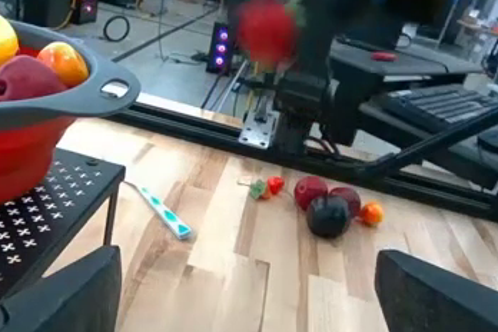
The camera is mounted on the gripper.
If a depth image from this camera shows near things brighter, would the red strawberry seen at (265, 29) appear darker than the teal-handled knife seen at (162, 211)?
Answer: No.
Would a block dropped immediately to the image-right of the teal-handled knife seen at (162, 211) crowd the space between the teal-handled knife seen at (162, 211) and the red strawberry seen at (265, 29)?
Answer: Yes.
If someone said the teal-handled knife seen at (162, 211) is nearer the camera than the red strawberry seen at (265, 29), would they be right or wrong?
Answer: Wrong.
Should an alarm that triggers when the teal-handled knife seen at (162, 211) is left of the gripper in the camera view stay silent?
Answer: No.
